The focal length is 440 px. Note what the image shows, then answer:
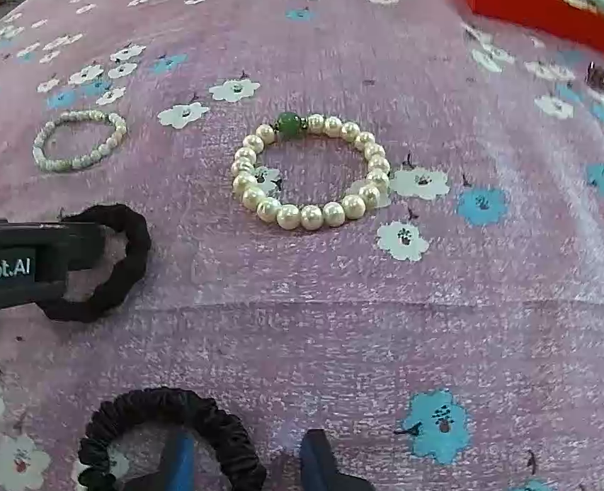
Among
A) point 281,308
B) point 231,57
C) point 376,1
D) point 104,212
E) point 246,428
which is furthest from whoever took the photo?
point 376,1

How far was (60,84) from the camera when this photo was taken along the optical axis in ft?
0.92

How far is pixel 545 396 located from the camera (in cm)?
12.5

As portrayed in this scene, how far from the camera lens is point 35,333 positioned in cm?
14.9

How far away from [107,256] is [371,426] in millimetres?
124

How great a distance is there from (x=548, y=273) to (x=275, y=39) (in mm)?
226

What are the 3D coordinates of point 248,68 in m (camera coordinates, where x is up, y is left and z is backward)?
(0.111, 0.029, -0.255)

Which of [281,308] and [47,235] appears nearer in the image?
[47,235]

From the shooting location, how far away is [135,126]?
227mm

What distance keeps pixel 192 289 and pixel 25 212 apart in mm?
115

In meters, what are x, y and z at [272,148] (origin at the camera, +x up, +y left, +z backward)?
(0.046, 0.013, -0.204)

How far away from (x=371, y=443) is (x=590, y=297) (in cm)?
10.9

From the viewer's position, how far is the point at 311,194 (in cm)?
18.6

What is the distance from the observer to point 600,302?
146 mm

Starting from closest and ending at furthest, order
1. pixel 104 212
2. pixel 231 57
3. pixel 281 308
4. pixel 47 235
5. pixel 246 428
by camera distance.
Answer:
pixel 47 235
pixel 246 428
pixel 281 308
pixel 104 212
pixel 231 57

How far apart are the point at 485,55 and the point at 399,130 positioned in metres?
0.12

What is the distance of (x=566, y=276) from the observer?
0.503 feet

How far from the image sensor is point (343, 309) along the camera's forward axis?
14.9 cm

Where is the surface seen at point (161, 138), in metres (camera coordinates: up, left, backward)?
(0.058, 0.071, -0.217)

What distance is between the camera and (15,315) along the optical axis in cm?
15.5

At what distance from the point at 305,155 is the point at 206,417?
0.13 metres

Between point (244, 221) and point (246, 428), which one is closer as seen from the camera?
point (246, 428)

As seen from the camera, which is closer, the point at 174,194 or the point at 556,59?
the point at 174,194
